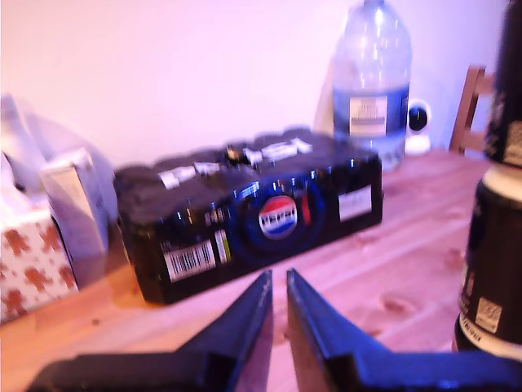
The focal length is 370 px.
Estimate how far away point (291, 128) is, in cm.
74.1
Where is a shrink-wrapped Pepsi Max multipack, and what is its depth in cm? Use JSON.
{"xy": [209, 216], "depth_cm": 46.3}
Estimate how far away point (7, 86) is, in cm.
54.8
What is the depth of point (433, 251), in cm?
52.4
